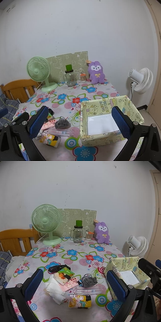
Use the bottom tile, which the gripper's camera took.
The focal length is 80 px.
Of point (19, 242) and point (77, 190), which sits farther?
point (19, 242)

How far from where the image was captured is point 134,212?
2.384 ft

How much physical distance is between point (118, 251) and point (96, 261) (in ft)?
0.867

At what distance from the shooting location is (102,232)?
65.8cm

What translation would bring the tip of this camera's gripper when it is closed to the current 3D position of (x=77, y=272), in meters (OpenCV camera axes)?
(-0.003, 0.100, 0.217)

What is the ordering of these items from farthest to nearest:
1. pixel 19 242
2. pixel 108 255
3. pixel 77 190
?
1. pixel 19 242
2. pixel 77 190
3. pixel 108 255

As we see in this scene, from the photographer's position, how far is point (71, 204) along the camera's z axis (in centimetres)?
64.2

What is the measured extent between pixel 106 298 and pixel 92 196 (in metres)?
0.762

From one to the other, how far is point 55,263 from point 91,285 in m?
0.237

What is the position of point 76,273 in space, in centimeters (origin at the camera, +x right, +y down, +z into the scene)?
(-1.8, 14.8, 33.8)

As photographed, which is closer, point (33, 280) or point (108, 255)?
point (33, 280)

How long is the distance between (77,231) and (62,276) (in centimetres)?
41.1

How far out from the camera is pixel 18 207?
54.5 cm

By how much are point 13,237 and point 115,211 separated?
1160 millimetres

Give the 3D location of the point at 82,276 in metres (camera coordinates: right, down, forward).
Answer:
(0.012, 0.159, 0.320)

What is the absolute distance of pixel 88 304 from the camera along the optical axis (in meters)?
0.177

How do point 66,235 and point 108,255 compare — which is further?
point 66,235

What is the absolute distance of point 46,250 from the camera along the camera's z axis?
0.497 meters

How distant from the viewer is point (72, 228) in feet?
2.414

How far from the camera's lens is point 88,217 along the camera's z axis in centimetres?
71.2

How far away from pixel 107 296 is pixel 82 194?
0.755 m

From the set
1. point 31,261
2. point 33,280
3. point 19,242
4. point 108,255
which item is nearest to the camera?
point 33,280

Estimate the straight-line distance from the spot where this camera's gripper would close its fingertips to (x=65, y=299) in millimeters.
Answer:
181

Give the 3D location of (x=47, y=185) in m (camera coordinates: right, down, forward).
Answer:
(-0.294, -0.541, 0.520)

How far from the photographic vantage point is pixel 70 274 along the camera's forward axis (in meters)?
0.278

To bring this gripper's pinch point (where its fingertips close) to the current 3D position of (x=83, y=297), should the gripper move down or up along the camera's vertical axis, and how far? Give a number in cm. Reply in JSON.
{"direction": "down", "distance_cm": 13.9}

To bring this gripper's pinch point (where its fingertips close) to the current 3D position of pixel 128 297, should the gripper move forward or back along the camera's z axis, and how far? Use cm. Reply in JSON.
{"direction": "back", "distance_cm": 8.1}
